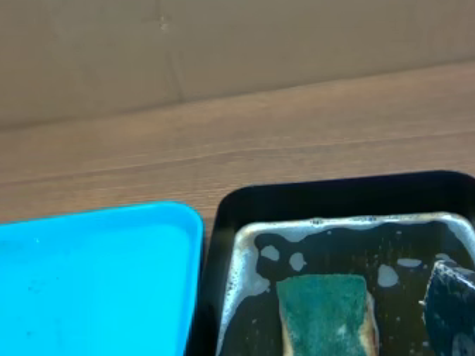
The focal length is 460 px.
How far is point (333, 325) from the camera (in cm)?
25.1
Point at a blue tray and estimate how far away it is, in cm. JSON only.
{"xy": [90, 272], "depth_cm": 37.6}
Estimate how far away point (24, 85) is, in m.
0.687
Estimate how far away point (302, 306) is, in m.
0.267
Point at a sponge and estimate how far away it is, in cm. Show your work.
Location: (326, 300)
Edge pixels: (283, 326), (374, 322)
Size in the image = sqrt((374 - 283)^2 + (326 - 322)^2) = 91 px
Real size: about 5.1 cm
Distance from the camera = focal length * real size / size in the image = 460 * 5.1 / 91 = 25.8 cm
